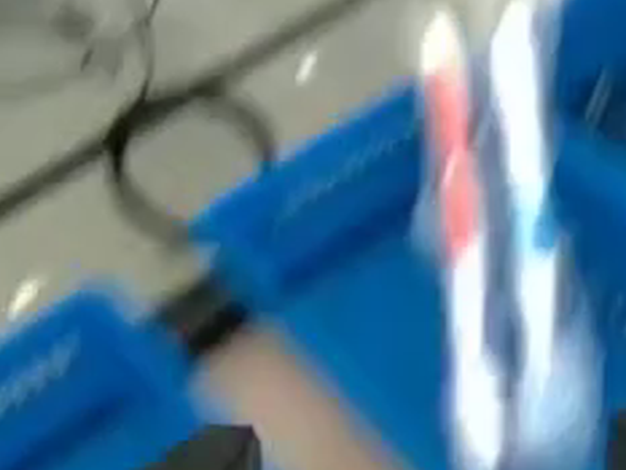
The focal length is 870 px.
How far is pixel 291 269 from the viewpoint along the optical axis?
31.9cm

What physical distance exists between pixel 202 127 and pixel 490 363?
143.7 cm

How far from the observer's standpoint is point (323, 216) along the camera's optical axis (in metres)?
0.32

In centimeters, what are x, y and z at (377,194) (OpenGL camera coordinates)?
(2.4, 1.5, -32.5)

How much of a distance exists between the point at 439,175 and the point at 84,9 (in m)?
1.93

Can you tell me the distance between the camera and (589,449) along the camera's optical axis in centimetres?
24.3

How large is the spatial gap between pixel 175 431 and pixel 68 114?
63.13 inches

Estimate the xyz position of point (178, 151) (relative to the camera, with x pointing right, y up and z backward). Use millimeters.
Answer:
(-244, 150, -1619)

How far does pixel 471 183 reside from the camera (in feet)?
0.93

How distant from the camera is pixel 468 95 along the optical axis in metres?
0.29

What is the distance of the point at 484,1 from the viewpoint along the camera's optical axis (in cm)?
30.2

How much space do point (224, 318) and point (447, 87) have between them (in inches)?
4.57

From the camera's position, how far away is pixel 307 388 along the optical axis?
302mm

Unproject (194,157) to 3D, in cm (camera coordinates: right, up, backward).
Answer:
(-21.3, 13.9, -160.3)

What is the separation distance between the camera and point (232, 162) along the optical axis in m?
1.58

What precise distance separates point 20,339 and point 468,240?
0.14m

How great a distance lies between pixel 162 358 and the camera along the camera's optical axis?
0.25 m

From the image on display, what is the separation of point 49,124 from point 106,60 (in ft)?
0.69
